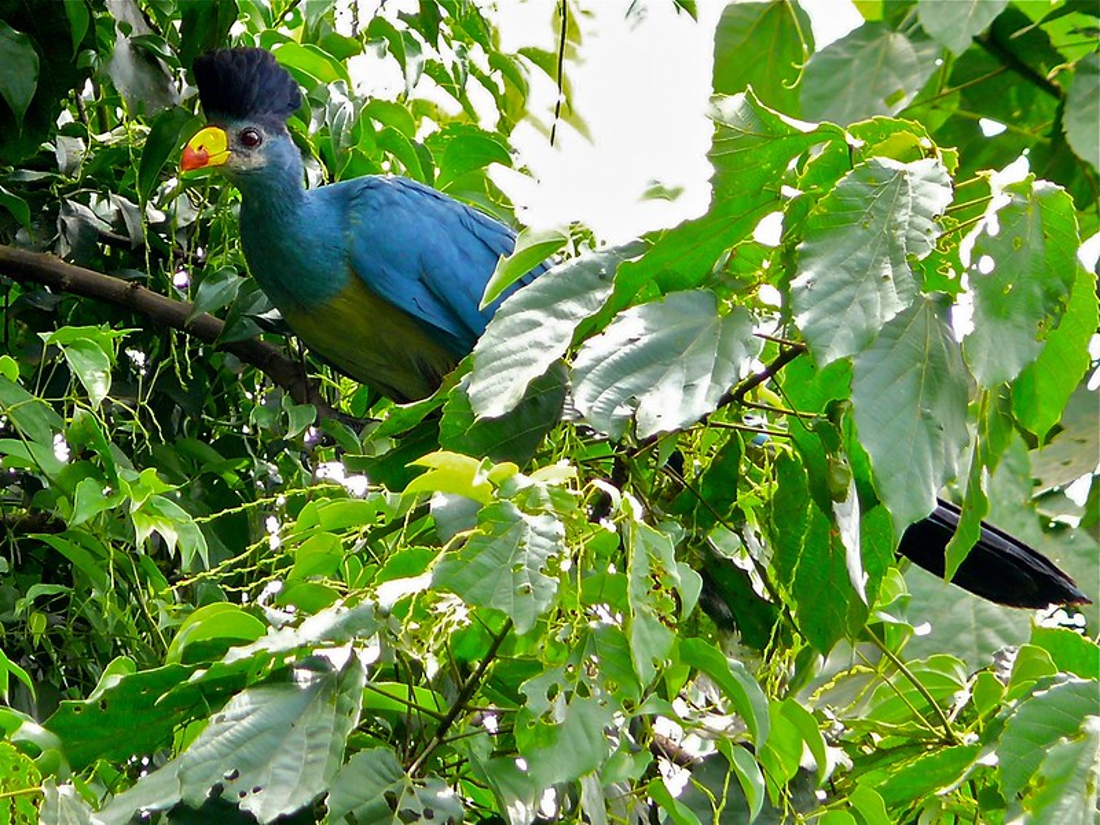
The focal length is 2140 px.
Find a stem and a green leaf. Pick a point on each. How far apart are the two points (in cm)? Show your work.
Stem: pixel (461, 699), depth ≈ 144.9 cm
Green leaf: pixel (912, 409), depth ≈ 138.5 cm
Difference in the image plane ≈ 35.4 cm
Depth difference = 144.9 − 138.5 = 6.4 cm
Straight-line distance = √(difference in the image plane² + depth difference²) = √(35.4² + 6.4²) = 36.0 cm
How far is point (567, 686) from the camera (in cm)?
141.7
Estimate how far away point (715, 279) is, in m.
1.484
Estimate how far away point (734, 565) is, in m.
1.720
